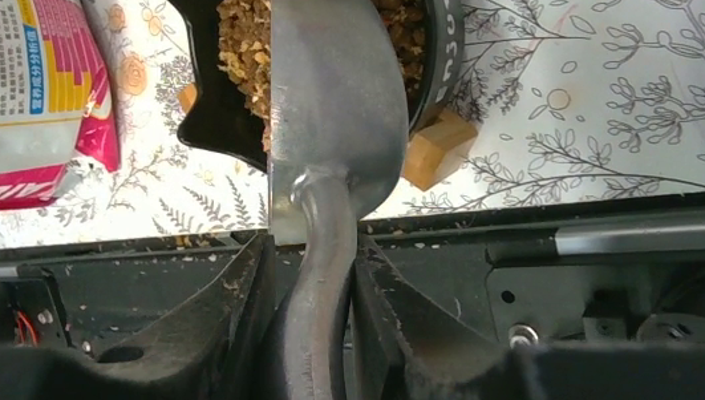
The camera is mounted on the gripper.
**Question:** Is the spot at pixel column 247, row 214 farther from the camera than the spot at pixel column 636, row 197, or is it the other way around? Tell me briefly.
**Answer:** The spot at pixel column 247, row 214, it's more distant.

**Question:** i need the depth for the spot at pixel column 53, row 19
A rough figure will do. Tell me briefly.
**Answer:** Approximately 33cm.

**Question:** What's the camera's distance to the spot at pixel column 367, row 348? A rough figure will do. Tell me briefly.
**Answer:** It's 11cm away.

